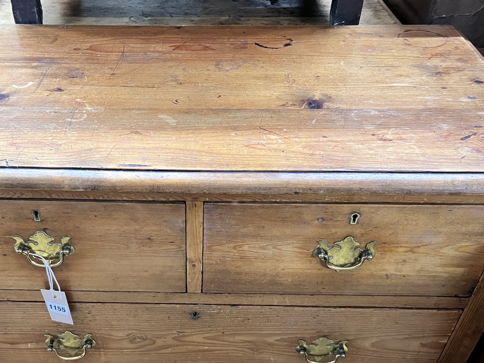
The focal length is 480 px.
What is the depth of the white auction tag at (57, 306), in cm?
82.0
